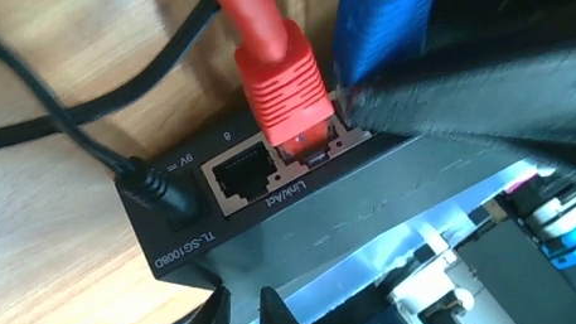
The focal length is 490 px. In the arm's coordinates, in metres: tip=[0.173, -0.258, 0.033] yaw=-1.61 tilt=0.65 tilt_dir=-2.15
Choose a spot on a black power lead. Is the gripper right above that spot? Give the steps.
Black power lead: pixel (155, 189)
Where the gripper would land: (192, 220)
Error right in the picture ≈ -0.013 m
Error up in the picture ≈ 0.065 m
Picture right, in the arm's axes = (cos(yaw), sin(yaw)) = (cos(-1.61), sin(-1.61)) = (-0.039, -0.999)
Picture up, in the arm's axes = (-sin(yaw), cos(yaw)) = (0.999, -0.039)
Move = error right × picture right + error up × picture up = -0.013 × (-0.039, -0.999) + 0.065 × (0.999, -0.039) = (0.065, 0.010) m
New position = tip + move = (0.173, -0.258) + (0.065, 0.010) = (0.238, -0.248) m
Distance to move = √(0.065² + 0.010²) = 0.066 m
Lined up (within 0.02 m)? 0.066 ≥ 0.02, so no
